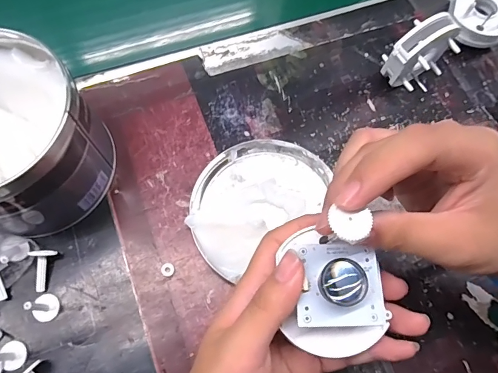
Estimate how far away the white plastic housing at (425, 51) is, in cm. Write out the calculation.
Opposite edges: (452, 19), (391, 86)
True size ≈ 8.4 cm
Size in pixels = √((452 - 391)² + (86 - 19)²) = 91 px
Focal length ≈ 390 px
Depth = focal length · true size / size in pixels = 390 · 8.4 / 91 = 36.0 cm
